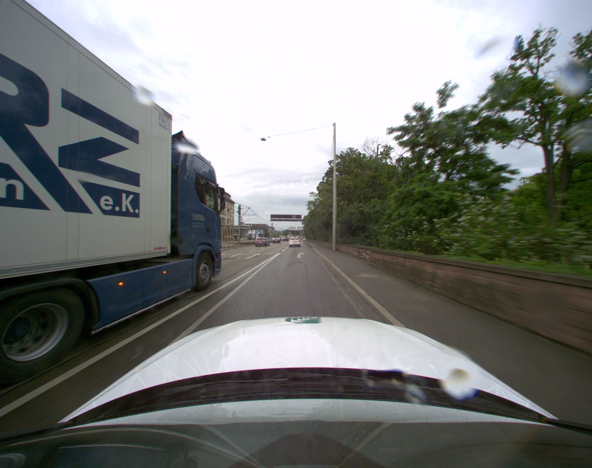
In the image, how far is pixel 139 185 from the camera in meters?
3.78

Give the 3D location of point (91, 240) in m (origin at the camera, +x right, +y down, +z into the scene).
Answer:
(-2.85, 0.10, 3.03)

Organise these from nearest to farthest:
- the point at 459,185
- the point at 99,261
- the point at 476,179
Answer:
1. the point at 99,261
2. the point at 459,185
3. the point at 476,179

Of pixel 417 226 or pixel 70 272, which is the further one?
pixel 417 226

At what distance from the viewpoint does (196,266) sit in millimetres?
5874

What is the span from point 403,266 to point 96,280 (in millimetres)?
7437

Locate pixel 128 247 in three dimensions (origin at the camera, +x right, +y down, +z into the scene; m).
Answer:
(-2.77, 0.23, 3.58)

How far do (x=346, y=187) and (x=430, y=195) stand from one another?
14.6 m

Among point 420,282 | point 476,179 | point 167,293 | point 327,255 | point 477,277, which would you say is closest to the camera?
point 477,277

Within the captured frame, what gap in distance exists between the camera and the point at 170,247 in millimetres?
4688

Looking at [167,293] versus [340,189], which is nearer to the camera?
[167,293]

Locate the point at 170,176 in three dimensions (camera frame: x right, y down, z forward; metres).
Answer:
(-2.81, -1.21, 4.80)

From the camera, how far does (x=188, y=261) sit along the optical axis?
17.6ft

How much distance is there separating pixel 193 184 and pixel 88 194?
3.83 m

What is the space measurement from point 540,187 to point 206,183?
2889 centimetres

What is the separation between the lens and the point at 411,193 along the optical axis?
32.8ft

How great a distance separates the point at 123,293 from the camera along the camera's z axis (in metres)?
3.57

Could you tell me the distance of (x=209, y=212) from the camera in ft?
21.7

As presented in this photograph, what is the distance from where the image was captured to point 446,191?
29.6ft

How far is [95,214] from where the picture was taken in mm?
3061

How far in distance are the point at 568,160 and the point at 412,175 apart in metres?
14.7

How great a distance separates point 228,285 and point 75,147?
4.65 metres

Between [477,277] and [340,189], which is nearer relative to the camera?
[477,277]
